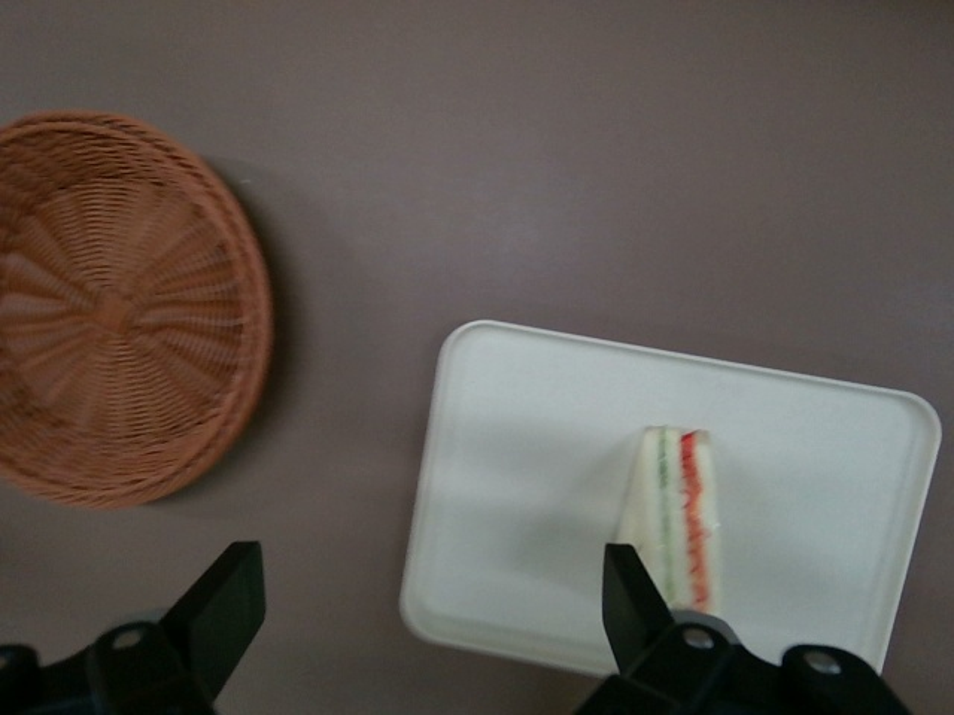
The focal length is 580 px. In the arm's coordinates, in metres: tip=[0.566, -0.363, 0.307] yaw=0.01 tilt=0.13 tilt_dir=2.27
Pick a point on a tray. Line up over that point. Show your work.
Tray: at (520, 492)
Where the gripper would land: (495, 407)
Gap right in the picture ≈ 0.019 m
Gap up in the picture ≈ -0.068 m
Picture right, in the arm's axes = (cos(yaw), sin(yaw)) = (cos(0.01), sin(0.01)) = (1.000, 0.010)
Picture up, in the arm's axes = (-sin(yaw), cos(yaw)) = (-0.010, 1.000)
Move = gap right × picture right + gap up × picture up = 0.019 × (1.000, 0.010) + (-0.068) × (-0.010, 1.000) = (0.020, -0.068) m
New position = tip + move = (0.566, -0.363) + (0.020, -0.068) = (0.586, -0.431) m
Distance to move = √(0.020² + (-0.068)²) = 0.071 m
Lined up before the move (within 0.02 m)? 0.071 ≥ 0.02, so no
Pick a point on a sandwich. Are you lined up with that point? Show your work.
Sandwich: at (678, 514)
Where the gripper would land: (495, 407)
Gap right in the picture ≈ 0.133 m
Gap up in the picture ≈ -0.073 m
Picture right, in the arm's axes = (cos(yaw), sin(yaw)) = (cos(0.01), sin(0.01)) = (1.000, 0.010)
Picture up, in the arm's axes = (-sin(yaw), cos(yaw)) = (-0.010, 1.000)
Move = gap right × picture right + gap up × picture up = 0.133 × (1.000, 0.010) + (-0.073) × (-0.010, 1.000) = (0.134, -0.072) m
New position = tip + move = (0.566, -0.363) + (0.134, -0.072) = (0.700, -0.435) m
Distance to move = √(0.134² + (-0.072)²) = 0.152 m
Lined up (within 0.02 m)? 0.152 ≥ 0.02, so no
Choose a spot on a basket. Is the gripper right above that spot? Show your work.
Basket: at (111, 306)
Where the gripper would land: (495, 407)
Gap right in the picture ≈ -0.306 m
Gap up in the picture ≈ 0.084 m
Picture right, in the arm's axes = (cos(yaw), sin(yaw)) = (cos(0.01), sin(0.01)) = (1.000, 0.010)
Picture up, in the arm's axes = (-sin(yaw), cos(yaw)) = (-0.010, 1.000)
Move = gap right × picture right + gap up × picture up = -0.306 × (1.000, 0.010) + 0.084 × (-0.010, 1.000) = (-0.307, 0.081) m
New position = tip + move = (0.566, -0.363) + (-0.307, 0.081) = (0.259, -0.282) m
Distance to move = √((-0.307)² + 0.081²) = 0.318 m
Lined up (within 0.02 m)? 0.318 ≥ 0.02, so no
